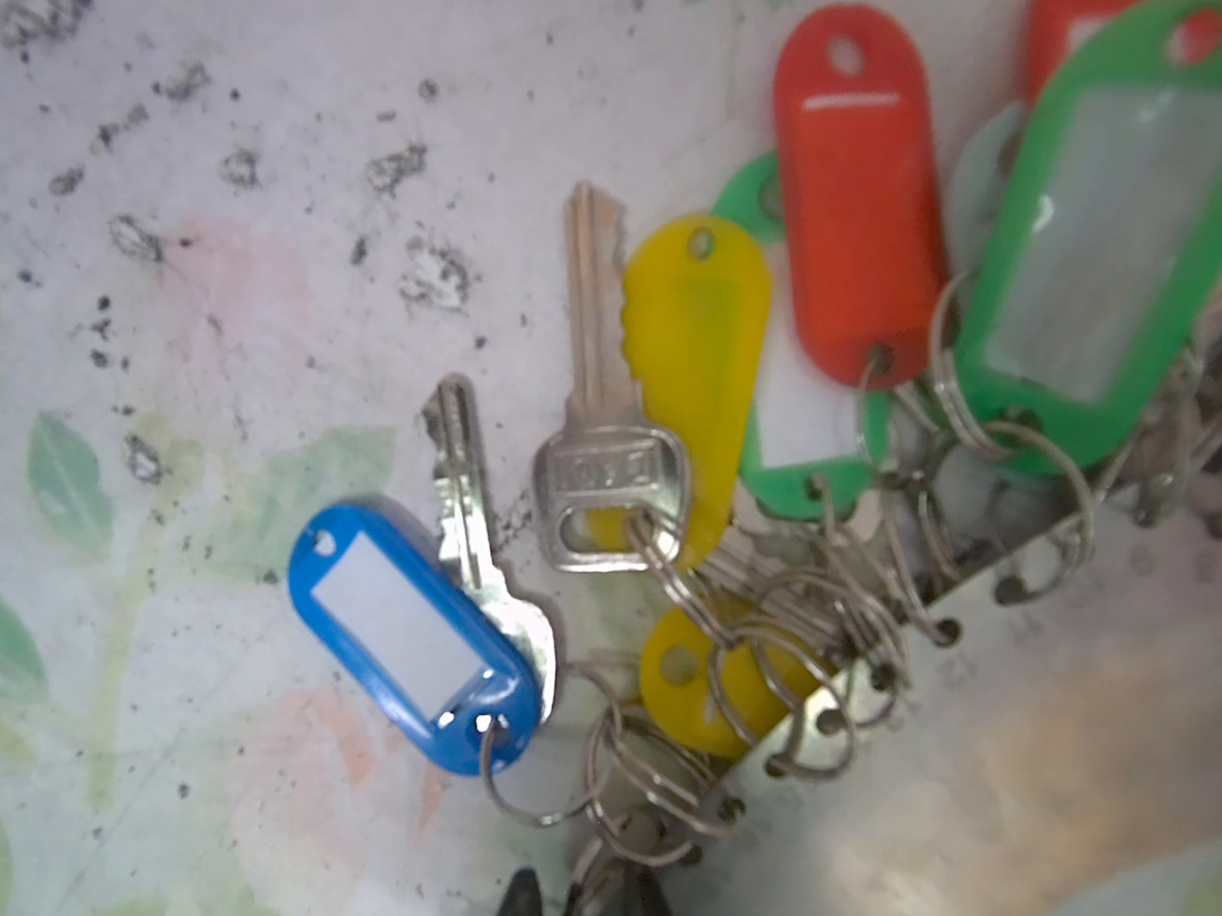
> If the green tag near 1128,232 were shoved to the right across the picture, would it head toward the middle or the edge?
the edge
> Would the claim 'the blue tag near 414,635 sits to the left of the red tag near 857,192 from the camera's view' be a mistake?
no
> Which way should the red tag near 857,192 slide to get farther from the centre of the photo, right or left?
right
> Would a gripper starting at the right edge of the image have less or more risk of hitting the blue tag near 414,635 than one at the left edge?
less
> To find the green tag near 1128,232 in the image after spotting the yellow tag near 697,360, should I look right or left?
right
